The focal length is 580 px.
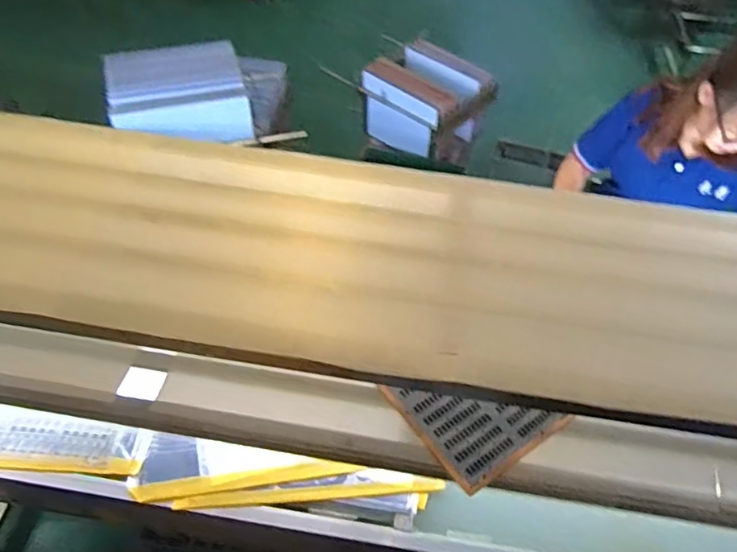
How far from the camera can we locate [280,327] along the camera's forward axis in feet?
2.135

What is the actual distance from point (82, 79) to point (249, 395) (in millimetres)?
1686

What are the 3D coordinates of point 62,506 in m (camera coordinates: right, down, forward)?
(-0.831, 0.628, 1.517)

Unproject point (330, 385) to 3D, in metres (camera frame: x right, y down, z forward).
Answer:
(-0.049, 0.143, 0.729)

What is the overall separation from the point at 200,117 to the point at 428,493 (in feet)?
4.392

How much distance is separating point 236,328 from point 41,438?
22.83 inches

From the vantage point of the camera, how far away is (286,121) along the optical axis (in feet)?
8.407

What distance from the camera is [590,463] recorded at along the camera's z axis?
67.9cm

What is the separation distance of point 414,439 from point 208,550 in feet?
3.104

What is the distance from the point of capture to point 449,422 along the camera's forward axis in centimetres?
71.9

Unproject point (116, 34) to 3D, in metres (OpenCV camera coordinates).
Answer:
(-0.856, -0.808, 2.092)

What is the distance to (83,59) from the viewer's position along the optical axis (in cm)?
200.0

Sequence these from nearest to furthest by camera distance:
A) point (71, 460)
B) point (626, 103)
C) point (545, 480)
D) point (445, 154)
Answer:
point (545, 480) < point (71, 460) < point (626, 103) < point (445, 154)

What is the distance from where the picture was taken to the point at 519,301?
62.8 cm

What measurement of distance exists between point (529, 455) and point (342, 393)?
24.5 cm

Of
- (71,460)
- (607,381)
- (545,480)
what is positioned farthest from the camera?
(71,460)

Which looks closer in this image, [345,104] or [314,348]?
[314,348]

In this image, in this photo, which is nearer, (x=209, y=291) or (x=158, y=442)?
(x=209, y=291)

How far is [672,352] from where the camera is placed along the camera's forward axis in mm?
610

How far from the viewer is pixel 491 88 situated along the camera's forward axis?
85.96 inches

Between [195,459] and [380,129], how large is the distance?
1517 millimetres

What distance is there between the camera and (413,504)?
0.930m

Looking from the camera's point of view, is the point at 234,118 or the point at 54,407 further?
the point at 234,118
